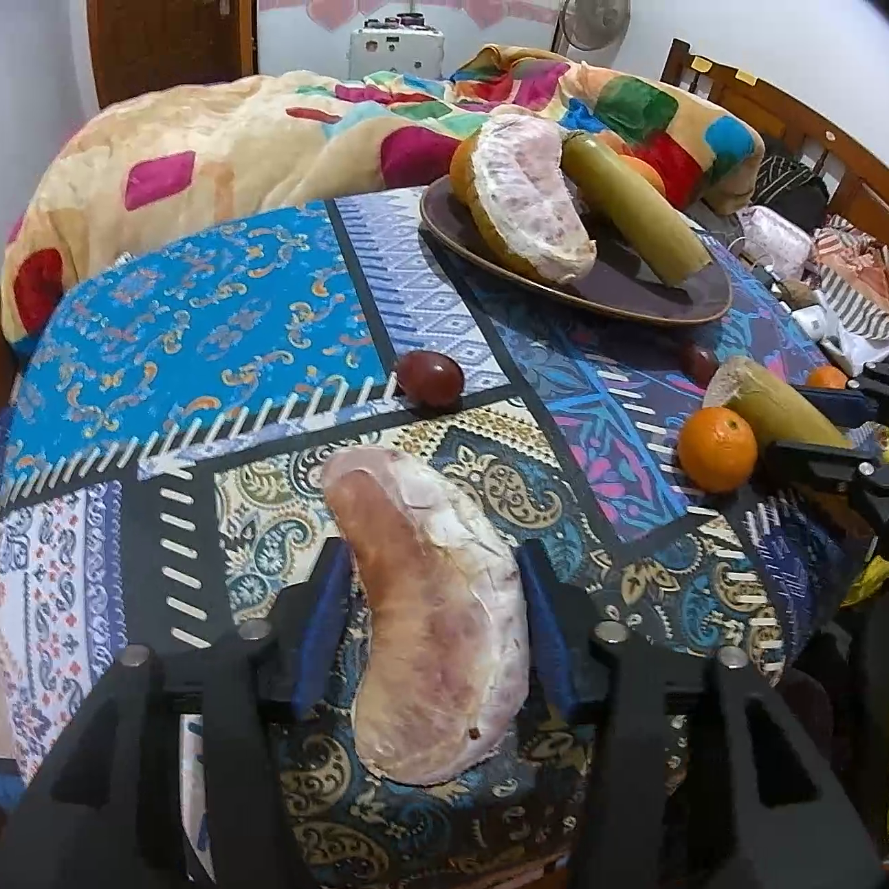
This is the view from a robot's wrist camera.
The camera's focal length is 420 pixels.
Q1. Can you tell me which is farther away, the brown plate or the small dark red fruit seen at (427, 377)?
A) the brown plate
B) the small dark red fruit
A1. A

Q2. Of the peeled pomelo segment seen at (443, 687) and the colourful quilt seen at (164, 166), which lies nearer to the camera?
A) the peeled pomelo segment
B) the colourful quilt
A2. A

